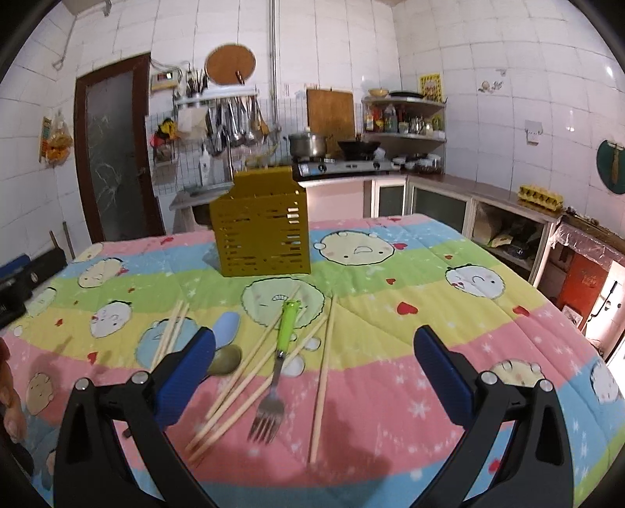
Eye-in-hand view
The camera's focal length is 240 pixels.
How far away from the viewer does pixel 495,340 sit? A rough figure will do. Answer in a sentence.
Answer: Pixel 495,340 appears at a camera distance of 8 inches.
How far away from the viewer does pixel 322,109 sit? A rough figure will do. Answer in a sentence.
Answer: Pixel 322,109 appears at a camera distance of 66 inches.
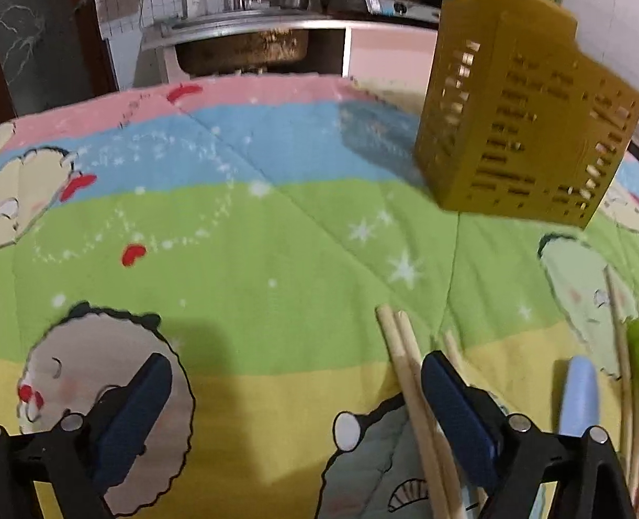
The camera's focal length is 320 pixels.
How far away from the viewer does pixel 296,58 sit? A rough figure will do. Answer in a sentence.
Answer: Pixel 296,58 appears at a camera distance of 36 inches.
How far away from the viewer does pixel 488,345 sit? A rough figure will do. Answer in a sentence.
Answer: Pixel 488,345 appears at a camera distance of 5 inches.
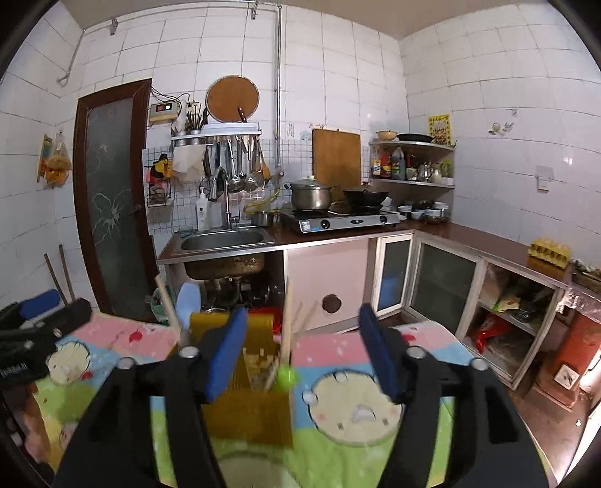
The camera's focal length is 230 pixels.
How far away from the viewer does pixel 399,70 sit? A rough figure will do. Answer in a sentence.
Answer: Pixel 399,70 appears at a camera distance of 67 inches.
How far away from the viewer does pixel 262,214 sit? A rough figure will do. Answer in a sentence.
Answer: Pixel 262,214 appears at a camera distance of 60 inches.
